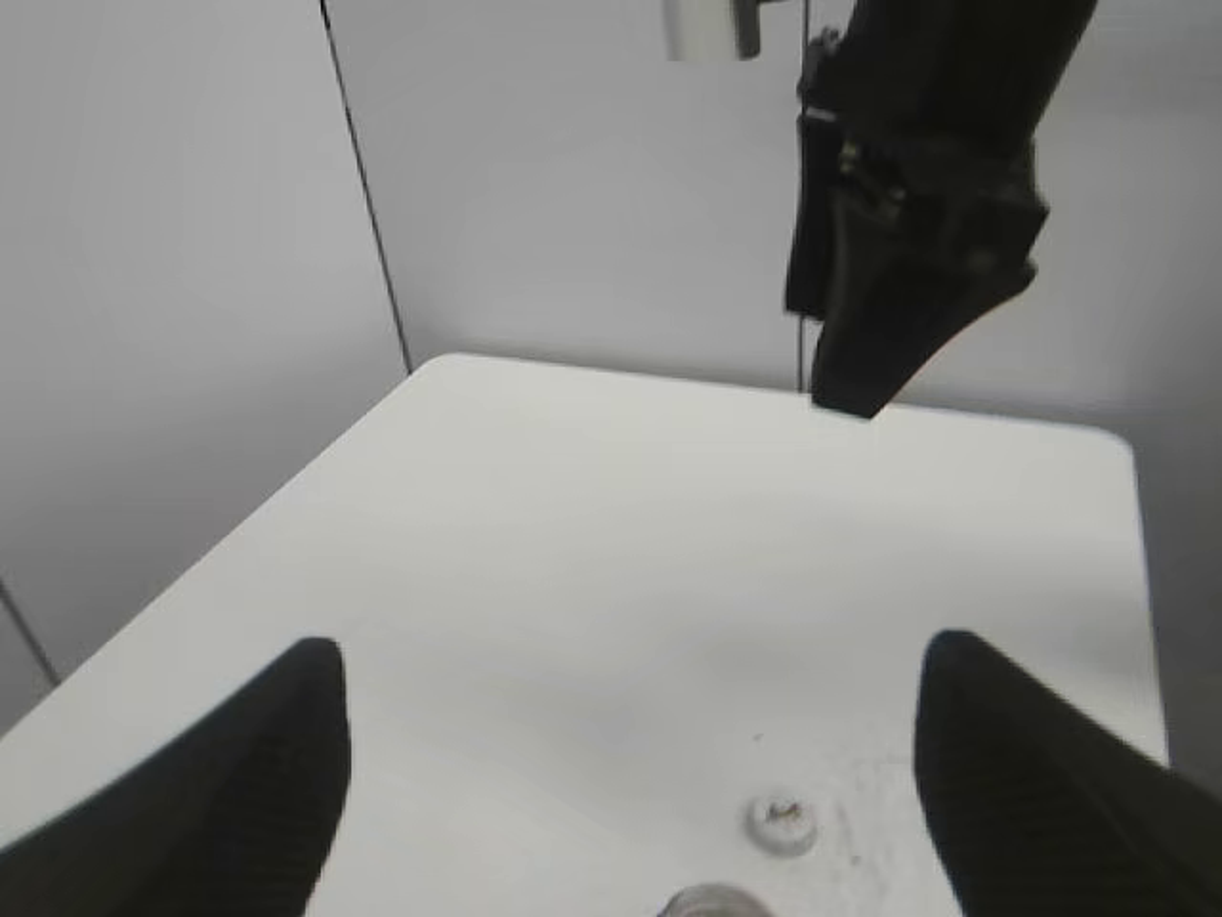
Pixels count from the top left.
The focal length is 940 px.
### teleop here, will the cap fit between the pads at 1.4 centimeters open?
No.

### How far does the camera sit from the cap? No need to be exact. Tell me briefly.
About 44 centimeters.

